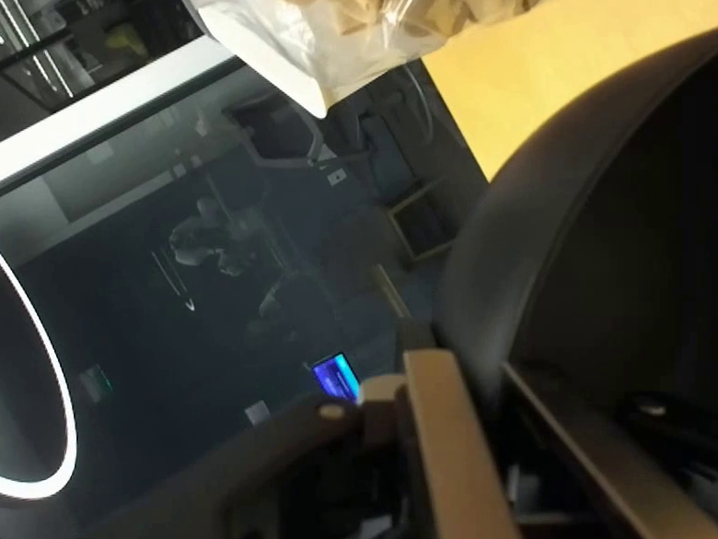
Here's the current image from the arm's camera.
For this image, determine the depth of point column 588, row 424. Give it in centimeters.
11.1cm
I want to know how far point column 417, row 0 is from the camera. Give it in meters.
0.238m
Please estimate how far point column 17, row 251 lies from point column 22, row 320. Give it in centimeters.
36.5cm
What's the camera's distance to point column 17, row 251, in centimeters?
345.5cm
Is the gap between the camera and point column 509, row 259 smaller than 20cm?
yep
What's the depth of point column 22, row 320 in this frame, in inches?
133.4in
